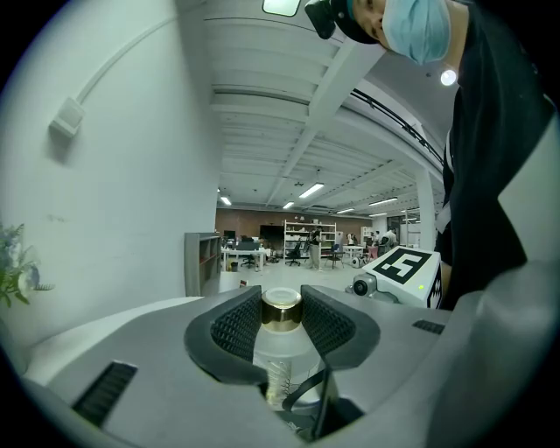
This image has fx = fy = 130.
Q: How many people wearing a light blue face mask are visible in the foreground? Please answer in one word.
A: One
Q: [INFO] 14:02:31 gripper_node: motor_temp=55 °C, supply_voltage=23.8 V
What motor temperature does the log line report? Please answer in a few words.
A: 55 °C
Q: camera to pixel (308, 215) distance pls
In meters, please. Round it. Reply in plain English.
A: The photo places pixel (308, 215) at a depth of 5.3 m.
Q: How distant is pixel (308, 215) from the gold cap at (282, 310) (meters)? Round it. Reply in plain English.
A: The 3D distance between the gold cap at (282, 310) and pixel (308, 215) comes to 5.3 m.
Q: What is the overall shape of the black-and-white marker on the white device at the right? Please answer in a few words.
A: Square
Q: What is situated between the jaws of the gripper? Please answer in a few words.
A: A clear container with a gold cap
Q: Pixel (356, 207) vs the gold cap at (282, 310): is the first one farther from the camera? True or false?
A: True
